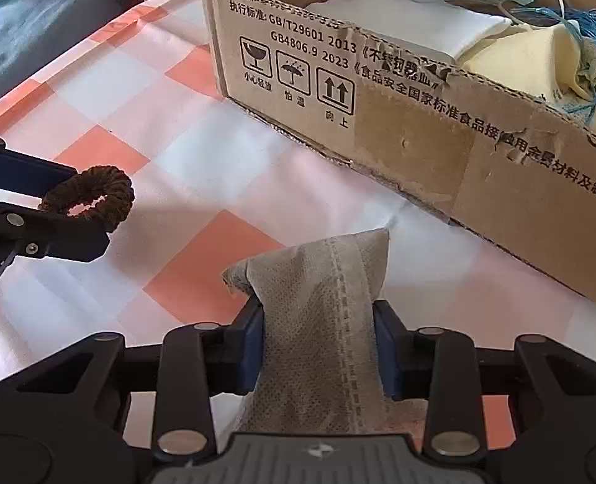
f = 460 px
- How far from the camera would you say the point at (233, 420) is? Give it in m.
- 0.148 meters
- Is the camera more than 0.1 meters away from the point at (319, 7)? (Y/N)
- Y
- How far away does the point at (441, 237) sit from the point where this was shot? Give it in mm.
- 207 millimeters
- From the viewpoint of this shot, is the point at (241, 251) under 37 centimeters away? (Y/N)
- Y
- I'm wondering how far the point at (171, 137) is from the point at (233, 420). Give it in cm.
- 16.5 centimeters
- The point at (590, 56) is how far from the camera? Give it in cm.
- 23.1 centimeters
